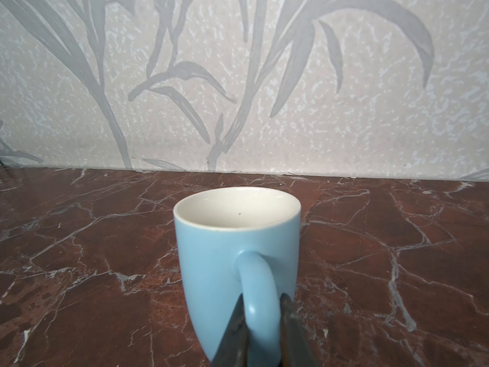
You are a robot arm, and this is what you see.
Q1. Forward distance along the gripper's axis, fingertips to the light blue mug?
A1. 1.8 cm in the pointing direction.

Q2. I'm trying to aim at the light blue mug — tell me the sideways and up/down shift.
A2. I'd say 2.1 cm left and 1.9 cm up.

